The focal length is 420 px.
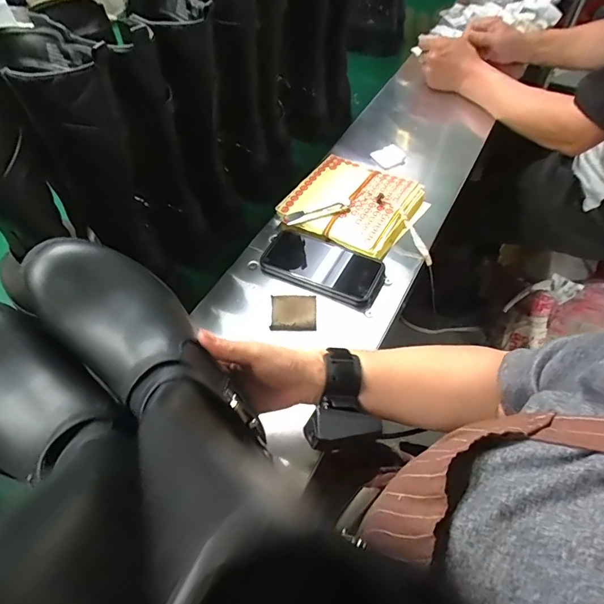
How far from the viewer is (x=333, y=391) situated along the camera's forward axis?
396 mm

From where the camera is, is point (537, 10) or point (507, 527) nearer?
point (507, 527)

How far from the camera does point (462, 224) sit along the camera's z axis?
1114 mm

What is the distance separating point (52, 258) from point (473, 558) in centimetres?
32.6

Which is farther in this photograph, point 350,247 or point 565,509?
point 350,247

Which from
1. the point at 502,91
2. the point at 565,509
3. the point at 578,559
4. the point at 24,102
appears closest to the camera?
the point at 578,559

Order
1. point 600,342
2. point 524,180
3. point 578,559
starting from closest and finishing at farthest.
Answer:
point 578,559 → point 600,342 → point 524,180

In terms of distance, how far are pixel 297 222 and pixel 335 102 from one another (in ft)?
1.028

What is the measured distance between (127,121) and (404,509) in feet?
1.396

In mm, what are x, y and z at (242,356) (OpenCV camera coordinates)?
(-50, 46, 348)

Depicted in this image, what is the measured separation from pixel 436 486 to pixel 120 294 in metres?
0.256

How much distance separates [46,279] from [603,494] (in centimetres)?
35.9

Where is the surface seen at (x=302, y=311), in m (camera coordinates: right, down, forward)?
(0.000, 0.013, 0.543)

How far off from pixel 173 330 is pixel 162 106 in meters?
0.260

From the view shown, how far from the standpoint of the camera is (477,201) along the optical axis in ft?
3.290

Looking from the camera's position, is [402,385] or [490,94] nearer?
[402,385]

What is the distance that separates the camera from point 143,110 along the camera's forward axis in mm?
429

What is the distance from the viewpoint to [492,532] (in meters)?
0.212

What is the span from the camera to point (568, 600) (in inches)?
6.81

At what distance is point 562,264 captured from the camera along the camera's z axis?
1.213 metres

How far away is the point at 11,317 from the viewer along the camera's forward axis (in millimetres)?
304

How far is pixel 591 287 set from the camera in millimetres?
1038

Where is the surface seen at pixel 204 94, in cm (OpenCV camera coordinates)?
(-10.9, -23.4, 46.9)
